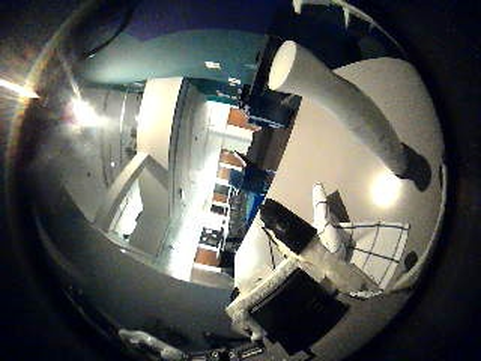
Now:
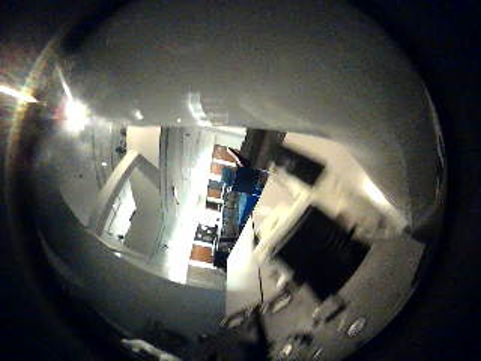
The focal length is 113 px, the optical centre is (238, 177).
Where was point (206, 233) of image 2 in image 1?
[211, 237]
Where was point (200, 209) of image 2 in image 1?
[206, 213]
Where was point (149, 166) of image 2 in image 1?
[158, 167]
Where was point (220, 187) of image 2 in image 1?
[226, 191]
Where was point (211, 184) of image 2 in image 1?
[217, 188]
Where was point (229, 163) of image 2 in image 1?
[235, 167]
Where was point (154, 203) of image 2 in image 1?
[161, 204]
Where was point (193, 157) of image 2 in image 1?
[200, 160]
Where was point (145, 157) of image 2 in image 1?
[154, 158]
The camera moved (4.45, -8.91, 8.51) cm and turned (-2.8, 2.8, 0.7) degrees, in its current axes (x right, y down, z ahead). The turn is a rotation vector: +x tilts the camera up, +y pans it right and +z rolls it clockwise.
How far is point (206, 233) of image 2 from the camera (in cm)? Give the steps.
In image 1: (211, 237)
Lens distortion: too large to triangulate
Depth ≈ 566.0 cm
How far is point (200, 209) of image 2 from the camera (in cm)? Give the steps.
In image 1: (206, 213)
Lens distortion: small
Corrected for the turn = (206, 213) rotated by (2.8, -2.8, -0.7) degrees = (201, 208)
Shift in x = 201 - 200 = 1 px, too small to triangulate
Depth ≈ 640.2 cm
